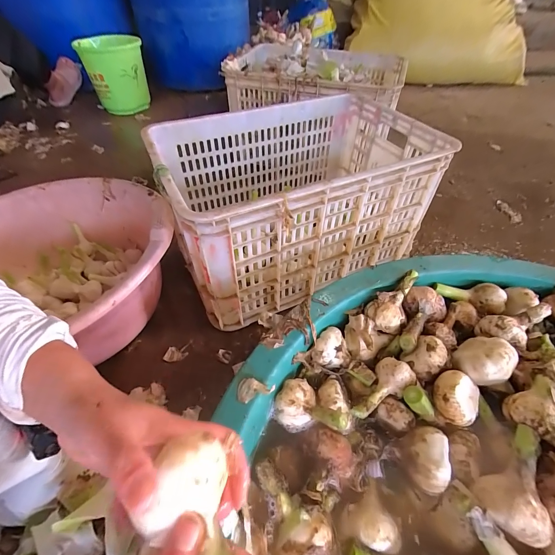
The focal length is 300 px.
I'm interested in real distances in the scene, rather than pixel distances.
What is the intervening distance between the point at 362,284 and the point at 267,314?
257mm

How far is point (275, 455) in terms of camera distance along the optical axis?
320 millimetres

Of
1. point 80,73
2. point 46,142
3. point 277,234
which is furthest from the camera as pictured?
point 80,73

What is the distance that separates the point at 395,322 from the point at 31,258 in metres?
0.78

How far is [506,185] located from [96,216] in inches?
50.37

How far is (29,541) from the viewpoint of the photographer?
1.038 feet

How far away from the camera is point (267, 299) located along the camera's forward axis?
2.051 feet

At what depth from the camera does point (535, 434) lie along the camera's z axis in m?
0.29

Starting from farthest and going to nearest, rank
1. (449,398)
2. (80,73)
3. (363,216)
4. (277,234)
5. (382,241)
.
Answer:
(80,73) → (382,241) → (363,216) → (277,234) → (449,398)

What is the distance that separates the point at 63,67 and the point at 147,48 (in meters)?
0.70

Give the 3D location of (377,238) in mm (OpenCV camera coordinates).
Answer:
(219, -85, 657)

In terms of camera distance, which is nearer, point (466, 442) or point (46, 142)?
point (466, 442)

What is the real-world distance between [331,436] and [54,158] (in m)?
1.52

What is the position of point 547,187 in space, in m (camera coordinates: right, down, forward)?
(0.928, -0.310, 1.030)

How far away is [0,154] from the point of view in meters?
1.22

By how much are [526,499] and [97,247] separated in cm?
83.7

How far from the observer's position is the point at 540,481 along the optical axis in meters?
0.28

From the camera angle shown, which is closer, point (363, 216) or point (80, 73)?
point (363, 216)

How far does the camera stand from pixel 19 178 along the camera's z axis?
3.786ft

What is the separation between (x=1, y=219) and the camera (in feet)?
2.19

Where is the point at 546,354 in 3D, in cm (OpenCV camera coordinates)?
(30.1, 8.6, 33.6)

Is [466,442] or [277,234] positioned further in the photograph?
[277,234]

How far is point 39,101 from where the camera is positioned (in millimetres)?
1729
